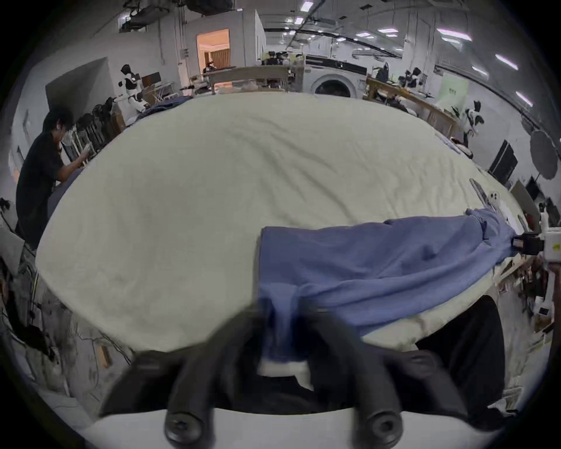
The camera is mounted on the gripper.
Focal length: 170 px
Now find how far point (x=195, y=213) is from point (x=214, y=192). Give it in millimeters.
~43mm.
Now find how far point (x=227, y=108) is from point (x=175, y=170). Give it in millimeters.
~400mm.
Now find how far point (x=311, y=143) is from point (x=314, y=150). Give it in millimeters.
~28mm.
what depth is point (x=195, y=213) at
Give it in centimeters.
~21.0cm.
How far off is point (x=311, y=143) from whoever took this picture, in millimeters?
~328mm.
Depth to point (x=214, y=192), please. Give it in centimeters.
~23.3cm.
